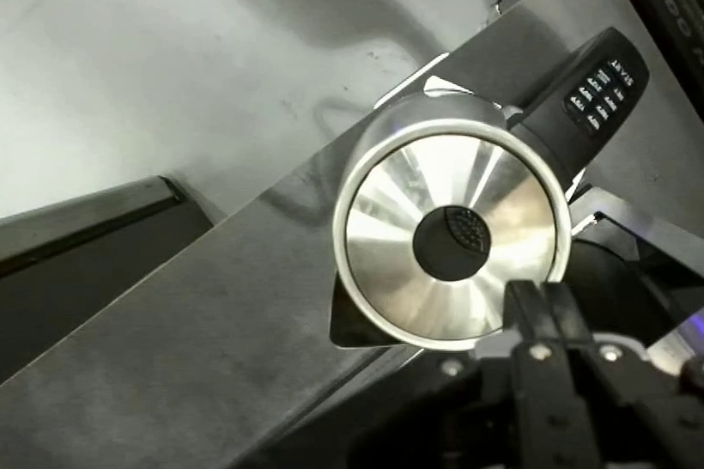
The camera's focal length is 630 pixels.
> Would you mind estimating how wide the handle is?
approx. 1.6 in
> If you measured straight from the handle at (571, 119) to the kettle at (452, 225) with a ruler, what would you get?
approx. 3.0 in
